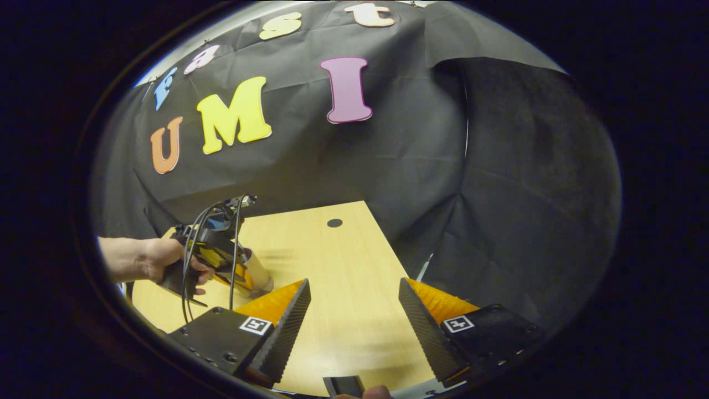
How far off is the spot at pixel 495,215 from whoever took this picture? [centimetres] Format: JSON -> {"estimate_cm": 50.8}
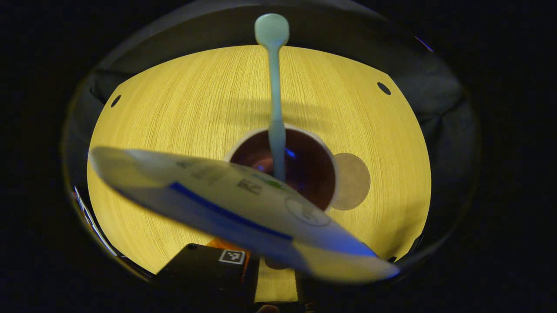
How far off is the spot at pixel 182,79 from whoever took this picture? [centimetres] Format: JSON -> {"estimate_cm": 22.9}
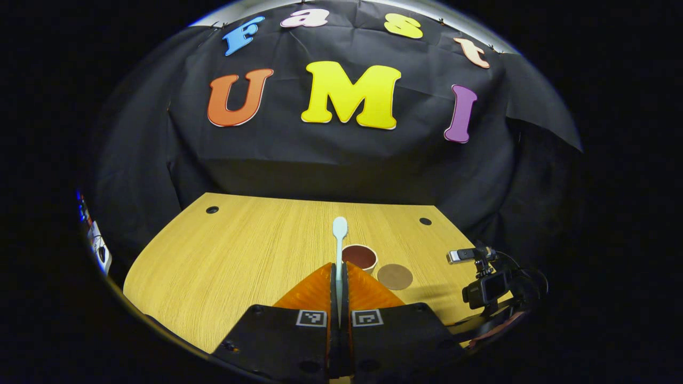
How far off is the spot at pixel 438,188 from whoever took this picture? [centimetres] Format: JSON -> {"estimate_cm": 65.4}
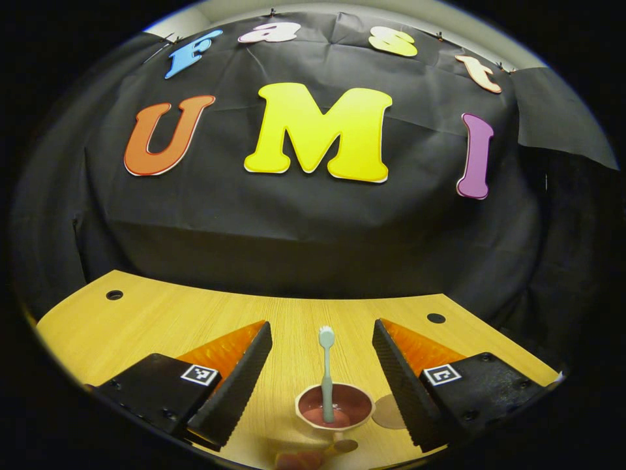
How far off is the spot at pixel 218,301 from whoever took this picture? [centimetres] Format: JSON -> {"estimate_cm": 39.7}
